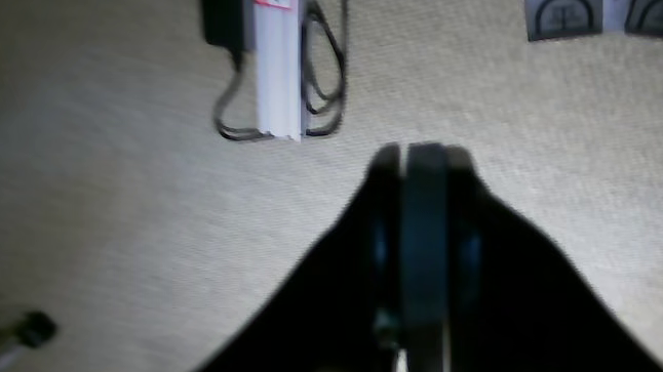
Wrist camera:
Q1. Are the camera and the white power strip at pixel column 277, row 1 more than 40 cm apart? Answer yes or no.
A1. yes

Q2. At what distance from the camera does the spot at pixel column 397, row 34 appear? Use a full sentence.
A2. The distance from the camera to the spot at pixel column 397, row 34 is 76.1 cm.

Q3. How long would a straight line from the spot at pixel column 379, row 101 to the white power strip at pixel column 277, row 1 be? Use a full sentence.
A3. The spot at pixel column 379, row 101 and the white power strip at pixel column 277, row 1 sit about 19.1 cm from each other.

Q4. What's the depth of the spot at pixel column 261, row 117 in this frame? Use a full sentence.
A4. The camera's distance to the spot at pixel column 261, row 117 comes out to 83.2 cm.

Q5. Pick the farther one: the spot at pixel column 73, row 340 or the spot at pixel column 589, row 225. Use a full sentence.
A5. Of the spot at pixel column 73, row 340 and the spot at pixel column 589, row 225, the camera is farther from the spot at pixel column 73, row 340.

